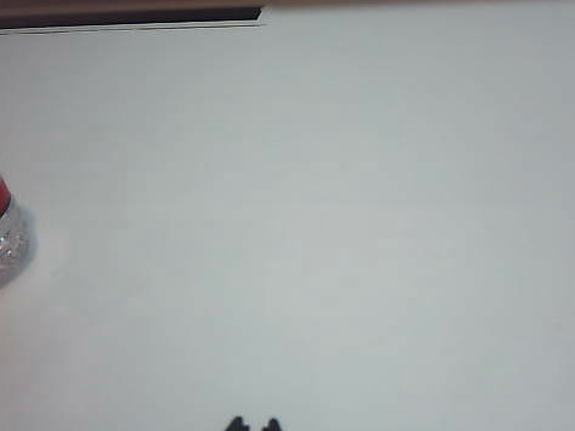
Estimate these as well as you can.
Prompt: Does the camera see pixel 232,309 from a shorter distance than pixel 474,419?
A: Yes B: No
Response: B

Prompt: please estimate depth for pixel 393,3
A: 1931mm B: 627mm C: 358mm D: 1101mm
Response: B

Prompt: From where this photo was taken, how far away is pixel 349,69?
A: 494mm B: 256mm
Response: A

Prompt: So how far away from us is pixel 269,318 in this picture?
A: 267mm B: 991mm C: 1907mm D: 515mm
Response: A

Prompt: How far does the camera sit from pixel 375,272?
A: 285mm B: 166mm
Response: A

